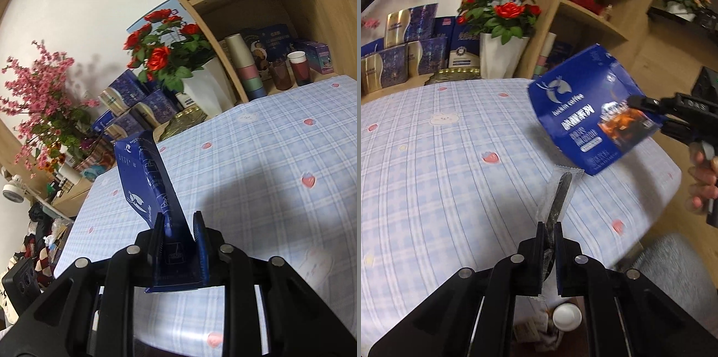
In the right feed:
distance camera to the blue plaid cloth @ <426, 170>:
0.208 metres
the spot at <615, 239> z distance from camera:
0.226 metres
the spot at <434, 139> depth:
0.249 metres
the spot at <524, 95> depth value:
0.446 metres
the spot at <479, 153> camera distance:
0.258 metres
